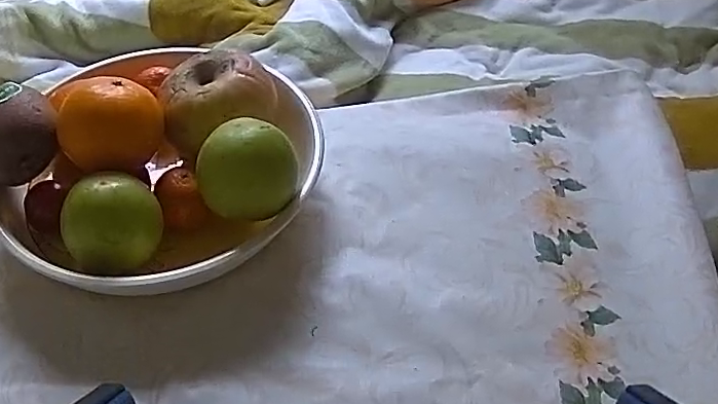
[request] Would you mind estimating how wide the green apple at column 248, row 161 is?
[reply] 51 millimeters
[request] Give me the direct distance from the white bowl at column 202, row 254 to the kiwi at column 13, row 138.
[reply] 120 millimeters
